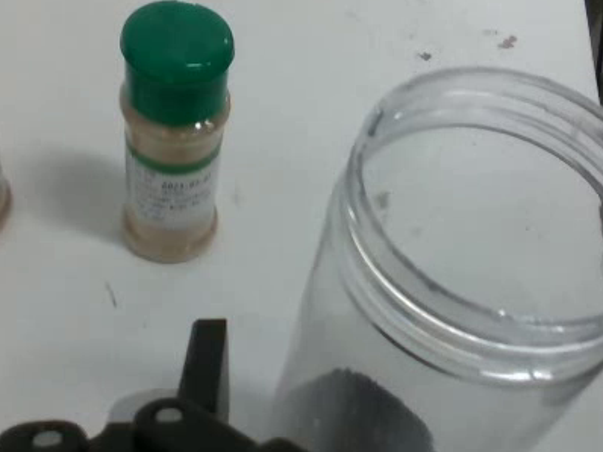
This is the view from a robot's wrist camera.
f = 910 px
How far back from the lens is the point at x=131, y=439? 0.137m
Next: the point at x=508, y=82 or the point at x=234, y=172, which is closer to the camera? the point at x=508, y=82
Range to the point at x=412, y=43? 0.454m
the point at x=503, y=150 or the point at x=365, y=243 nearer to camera the point at x=365, y=243
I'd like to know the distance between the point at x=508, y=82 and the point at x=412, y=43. 0.277m
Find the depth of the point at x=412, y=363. 0.170m
